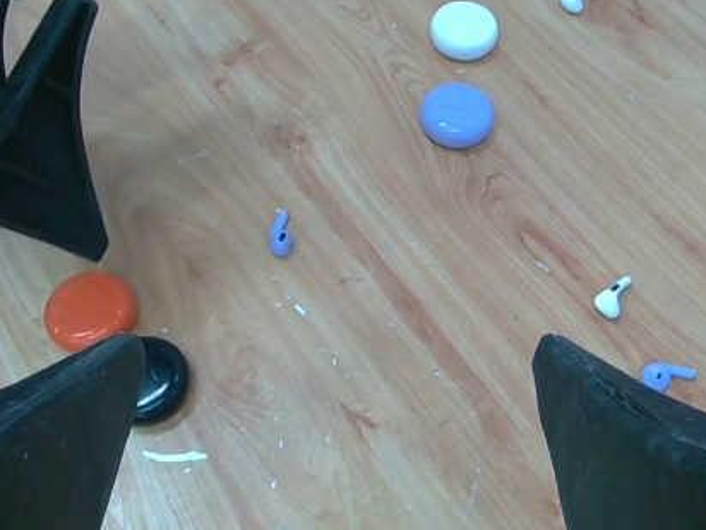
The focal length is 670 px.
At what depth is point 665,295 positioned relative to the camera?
1.332 feet

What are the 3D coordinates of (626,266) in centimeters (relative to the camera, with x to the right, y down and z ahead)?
(17.2, 0.1, 41.5)

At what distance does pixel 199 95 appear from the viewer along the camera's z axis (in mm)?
471

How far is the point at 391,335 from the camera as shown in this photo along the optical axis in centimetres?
39.0

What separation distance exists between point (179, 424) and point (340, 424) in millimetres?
87

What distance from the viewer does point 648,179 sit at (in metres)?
0.446

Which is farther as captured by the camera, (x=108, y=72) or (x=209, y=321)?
(x=108, y=72)

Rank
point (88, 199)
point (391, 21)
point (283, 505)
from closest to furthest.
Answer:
1. point (88, 199)
2. point (283, 505)
3. point (391, 21)

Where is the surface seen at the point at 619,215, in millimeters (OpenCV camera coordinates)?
(175, -32, 432)

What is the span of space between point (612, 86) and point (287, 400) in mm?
326

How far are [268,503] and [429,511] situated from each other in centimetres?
8.4

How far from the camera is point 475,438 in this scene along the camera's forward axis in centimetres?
36.4

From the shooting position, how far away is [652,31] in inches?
20.12

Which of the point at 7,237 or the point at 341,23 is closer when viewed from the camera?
the point at 7,237

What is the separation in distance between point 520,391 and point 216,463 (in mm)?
172

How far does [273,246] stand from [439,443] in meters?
0.152

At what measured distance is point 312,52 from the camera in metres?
0.492

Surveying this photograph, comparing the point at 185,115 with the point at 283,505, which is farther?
the point at 185,115

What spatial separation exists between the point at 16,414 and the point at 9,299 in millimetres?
334

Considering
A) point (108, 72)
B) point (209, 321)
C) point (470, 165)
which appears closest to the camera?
point (209, 321)

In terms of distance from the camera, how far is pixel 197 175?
0.439 meters

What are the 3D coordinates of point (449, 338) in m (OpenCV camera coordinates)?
(0.057, 0.043, 0.390)

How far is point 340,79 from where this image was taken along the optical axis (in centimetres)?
48.0
